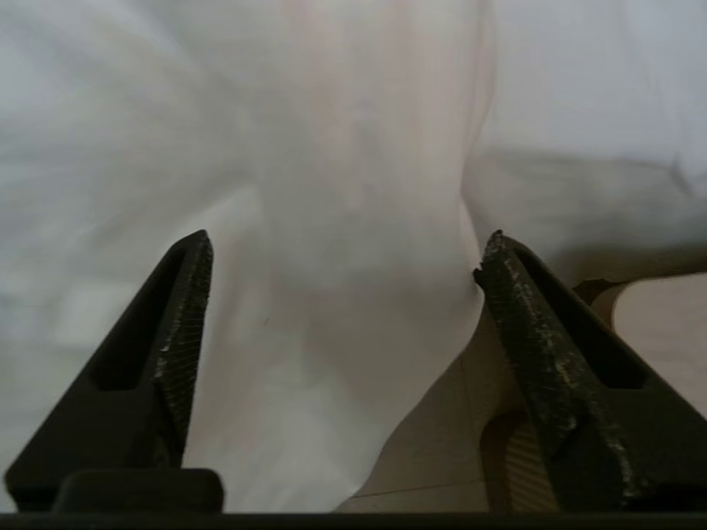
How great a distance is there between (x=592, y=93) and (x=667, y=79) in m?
0.03

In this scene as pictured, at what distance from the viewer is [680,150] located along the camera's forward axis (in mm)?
210

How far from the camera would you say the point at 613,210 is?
22.5cm

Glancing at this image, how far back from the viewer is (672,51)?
19.7cm

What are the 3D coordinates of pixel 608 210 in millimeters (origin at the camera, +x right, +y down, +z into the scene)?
(115, -25, 225)

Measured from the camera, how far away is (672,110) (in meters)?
0.20

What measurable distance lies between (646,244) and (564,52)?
0.371 ft

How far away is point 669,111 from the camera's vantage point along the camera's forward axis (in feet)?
0.67

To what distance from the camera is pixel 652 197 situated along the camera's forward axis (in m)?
0.23

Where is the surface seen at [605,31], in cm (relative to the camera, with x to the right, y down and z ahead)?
(9.5, -8.9, 18.9)

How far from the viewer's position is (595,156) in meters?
0.20

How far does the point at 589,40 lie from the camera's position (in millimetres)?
188

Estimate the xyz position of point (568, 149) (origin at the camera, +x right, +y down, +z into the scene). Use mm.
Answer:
(85, -46, 196)

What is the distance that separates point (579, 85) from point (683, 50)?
47mm

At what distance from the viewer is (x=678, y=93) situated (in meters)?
0.20

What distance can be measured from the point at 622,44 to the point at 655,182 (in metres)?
0.06
